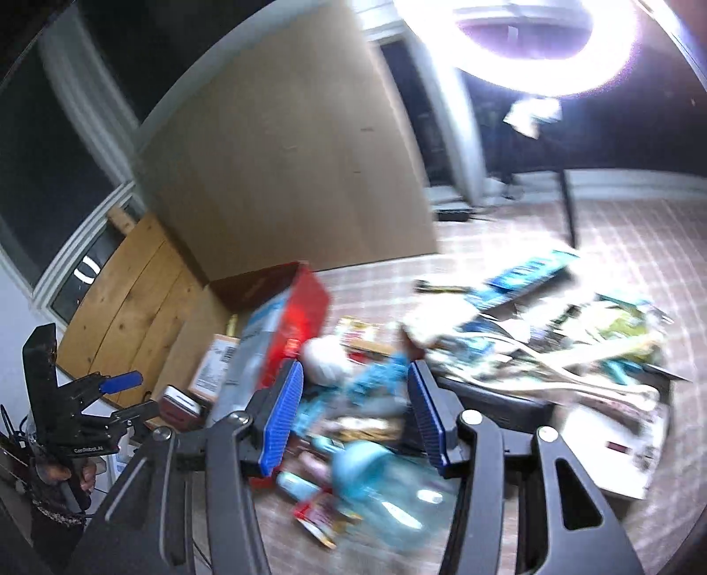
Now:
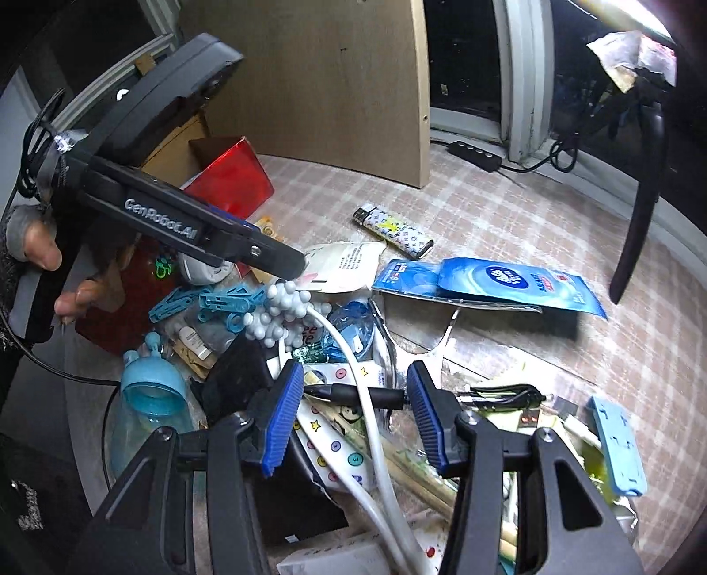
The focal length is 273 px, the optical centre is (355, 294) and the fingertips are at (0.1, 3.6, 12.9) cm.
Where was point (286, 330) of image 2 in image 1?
[447, 359]
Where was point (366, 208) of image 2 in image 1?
[421, 278]
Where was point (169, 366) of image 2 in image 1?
[368, 443]
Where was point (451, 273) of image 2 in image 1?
[502, 283]
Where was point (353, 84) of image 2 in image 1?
[371, 196]
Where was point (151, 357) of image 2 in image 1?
[345, 446]
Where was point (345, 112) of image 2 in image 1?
[368, 219]
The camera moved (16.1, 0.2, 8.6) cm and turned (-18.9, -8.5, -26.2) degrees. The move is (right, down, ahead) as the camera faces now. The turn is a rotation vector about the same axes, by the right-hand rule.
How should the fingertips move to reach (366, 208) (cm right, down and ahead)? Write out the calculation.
In image 1: (421, 278)
Lens distortion: small
Without the rotation = (421, 278) rotated by (18.9, 8.5, 26.2) degrees = (492, 228)
Disparity in x = 492 - 366 = 126 px
Pixels from centre = 492 - 355 = 137 px
Depth = (focal length * move right - pixels from centre * move ahead) / disparity = (273 * 16.1 - 137 * 8.6) / 126 = (4395.3 - 1178.2) / 126 = 3217.1 / 126 = 25.5 cm
Right of the camera ≈ 1.1 cm
Down from the camera ≈ -8.4 cm
Offset = (right, down, depth) - fingertips = (1.1, -8.4, 25.5) - (0.1, 3.6, 12.9) = (1.0, -12.0, 12.6) cm
If I closed now, would that point be between the fingertips? no
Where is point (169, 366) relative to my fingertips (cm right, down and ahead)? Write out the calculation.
In image 1: (368, 443)
Lens distortion: too large to triangulate
Depth ≈ 18.4 cm
Right of the camera ≈ -15.6 cm
Down from the camera ≈ 6.0 cm
Offset = (right, down, depth) - fingertips = (-15.6, 6.0, 18.4) - (0.1, 3.6, 12.9) = (-15.7, 2.4, 5.5) cm
If I closed now, would that point be between the fingertips? no
